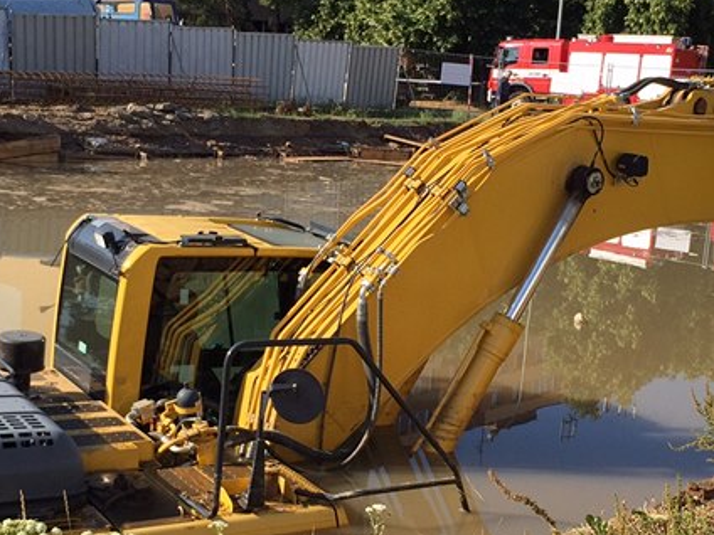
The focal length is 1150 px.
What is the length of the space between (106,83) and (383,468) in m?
23.3

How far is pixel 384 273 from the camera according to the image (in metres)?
6.42

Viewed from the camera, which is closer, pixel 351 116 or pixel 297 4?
pixel 351 116

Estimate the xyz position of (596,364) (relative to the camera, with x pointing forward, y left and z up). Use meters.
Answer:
(10.80, -2.25, -0.91)

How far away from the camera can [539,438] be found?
8.65 metres

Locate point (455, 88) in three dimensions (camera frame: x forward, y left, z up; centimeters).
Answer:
(4259, -364, 664)

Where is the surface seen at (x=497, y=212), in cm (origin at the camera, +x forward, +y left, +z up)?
(676, -83, 32)

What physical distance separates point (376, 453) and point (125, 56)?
24673 mm

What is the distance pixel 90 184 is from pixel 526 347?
11320 millimetres

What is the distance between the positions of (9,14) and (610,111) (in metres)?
24.3

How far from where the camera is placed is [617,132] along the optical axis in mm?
7025

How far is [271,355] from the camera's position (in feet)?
20.7

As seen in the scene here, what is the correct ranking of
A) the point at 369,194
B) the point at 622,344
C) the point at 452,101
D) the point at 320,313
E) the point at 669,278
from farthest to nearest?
1. the point at 452,101
2. the point at 369,194
3. the point at 669,278
4. the point at 622,344
5. the point at 320,313

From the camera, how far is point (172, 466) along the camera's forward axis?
5.88m

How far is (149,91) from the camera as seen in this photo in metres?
29.8

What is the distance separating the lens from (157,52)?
31.0 metres

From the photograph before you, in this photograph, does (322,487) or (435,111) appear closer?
(322,487)

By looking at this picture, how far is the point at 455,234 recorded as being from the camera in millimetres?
6600

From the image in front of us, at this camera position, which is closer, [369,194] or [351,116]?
[369,194]

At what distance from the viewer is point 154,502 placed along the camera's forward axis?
562 centimetres

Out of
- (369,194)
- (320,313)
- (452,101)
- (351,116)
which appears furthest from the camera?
(452,101)

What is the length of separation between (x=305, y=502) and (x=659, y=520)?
189cm

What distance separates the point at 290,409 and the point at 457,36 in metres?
38.8
